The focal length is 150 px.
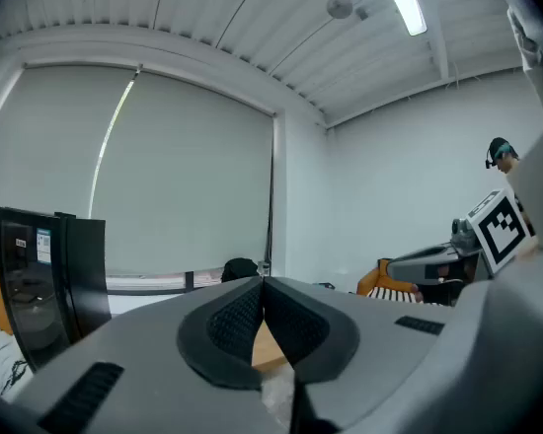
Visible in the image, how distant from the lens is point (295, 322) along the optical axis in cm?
7.6

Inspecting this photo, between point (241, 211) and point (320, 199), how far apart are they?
112.0 cm

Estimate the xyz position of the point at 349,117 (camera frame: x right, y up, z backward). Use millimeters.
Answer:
(1243, 1507, -1886)

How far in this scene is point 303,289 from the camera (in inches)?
3.48

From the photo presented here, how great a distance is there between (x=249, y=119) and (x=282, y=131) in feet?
1.445

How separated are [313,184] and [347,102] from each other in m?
1.460

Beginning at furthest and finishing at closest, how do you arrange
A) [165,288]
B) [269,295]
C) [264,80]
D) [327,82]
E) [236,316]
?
[327,82], [264,80], [165,288], [269,295], [236,316]

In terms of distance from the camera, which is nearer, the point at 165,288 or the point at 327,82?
the point at 165,288

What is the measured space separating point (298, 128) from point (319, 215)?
3.979 ft

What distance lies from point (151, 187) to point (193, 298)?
127.1cm

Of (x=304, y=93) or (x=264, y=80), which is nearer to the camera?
(x=264, y=80)

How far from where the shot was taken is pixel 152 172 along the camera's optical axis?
93.9cm

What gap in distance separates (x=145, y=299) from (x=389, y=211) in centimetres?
265.9

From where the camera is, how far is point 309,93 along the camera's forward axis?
5.628 ft

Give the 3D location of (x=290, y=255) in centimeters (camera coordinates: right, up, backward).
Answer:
(21.2, -42.8, -160.3)

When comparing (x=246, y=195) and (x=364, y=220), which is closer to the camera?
(x=246, y=195)

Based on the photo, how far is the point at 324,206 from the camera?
2.052 meters

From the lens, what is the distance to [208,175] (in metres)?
1.260

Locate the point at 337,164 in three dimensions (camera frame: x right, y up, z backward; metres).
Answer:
(1.062, 0.833, -2.200)

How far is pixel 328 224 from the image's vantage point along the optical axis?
82.77 inches

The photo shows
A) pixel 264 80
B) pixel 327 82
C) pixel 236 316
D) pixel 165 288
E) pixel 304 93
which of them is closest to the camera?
pixel 236 316

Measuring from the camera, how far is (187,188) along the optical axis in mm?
1132

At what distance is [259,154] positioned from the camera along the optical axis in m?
1.647
